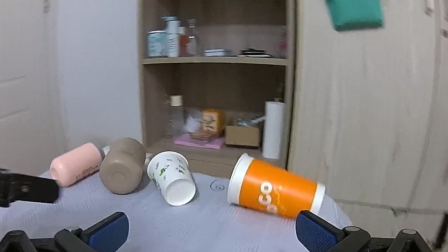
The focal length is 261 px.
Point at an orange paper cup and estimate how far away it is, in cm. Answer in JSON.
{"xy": [275, 189], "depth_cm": 35.9}
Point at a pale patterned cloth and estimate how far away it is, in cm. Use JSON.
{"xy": [200, 227], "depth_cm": 36.3}
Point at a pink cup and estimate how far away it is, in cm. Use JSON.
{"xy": [75, 168], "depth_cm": 45.0}
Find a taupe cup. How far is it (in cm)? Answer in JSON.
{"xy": [122, 170], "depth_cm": 41.5}
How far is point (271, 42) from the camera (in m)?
0.90
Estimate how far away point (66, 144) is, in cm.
151.1
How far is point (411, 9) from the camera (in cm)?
42.5
